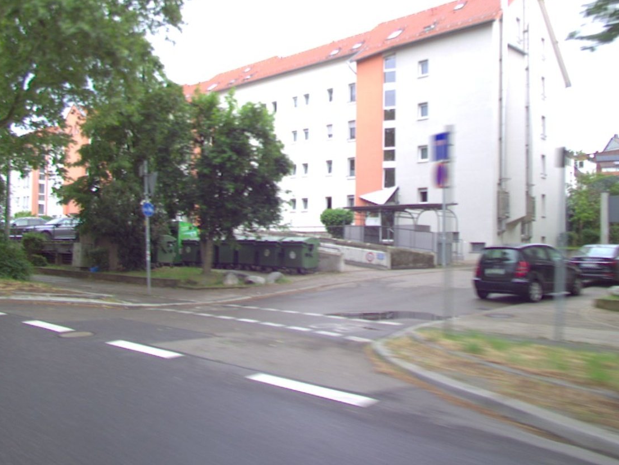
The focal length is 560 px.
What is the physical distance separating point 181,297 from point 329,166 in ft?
88.6

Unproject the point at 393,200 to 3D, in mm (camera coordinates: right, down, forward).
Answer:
(5516, -2040, 36356)

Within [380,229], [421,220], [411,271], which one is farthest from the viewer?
[421,220]

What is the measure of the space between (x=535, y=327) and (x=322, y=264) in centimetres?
1298

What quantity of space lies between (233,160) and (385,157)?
2366 centimetres

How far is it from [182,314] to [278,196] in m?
8.63

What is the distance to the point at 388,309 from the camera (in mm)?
13824

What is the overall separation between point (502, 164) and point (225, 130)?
19983 mm

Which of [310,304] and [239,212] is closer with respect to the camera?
[310,304]

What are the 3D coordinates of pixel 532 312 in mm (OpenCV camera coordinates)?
(5149, 1785, 12846)

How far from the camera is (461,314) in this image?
504 inches

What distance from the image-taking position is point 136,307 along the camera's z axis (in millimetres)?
14182

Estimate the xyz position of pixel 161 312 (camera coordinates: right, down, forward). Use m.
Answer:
(-3.32, 1.74, 12.70)

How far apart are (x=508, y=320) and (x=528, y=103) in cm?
2805

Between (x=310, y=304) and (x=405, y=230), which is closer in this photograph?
(x=310, y=304)

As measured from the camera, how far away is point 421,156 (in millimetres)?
35914

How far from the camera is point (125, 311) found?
42.8 feet

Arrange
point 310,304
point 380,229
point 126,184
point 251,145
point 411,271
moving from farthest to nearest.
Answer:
1. point 380,229
2. point 411,271
3. point 126,184
4. point 251,145
5. point 310,304

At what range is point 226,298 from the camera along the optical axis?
16490 mm

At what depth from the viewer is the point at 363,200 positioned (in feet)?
122

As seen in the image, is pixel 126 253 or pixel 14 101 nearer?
pixel 14 101

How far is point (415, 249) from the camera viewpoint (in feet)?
95.4

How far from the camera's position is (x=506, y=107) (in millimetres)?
33408
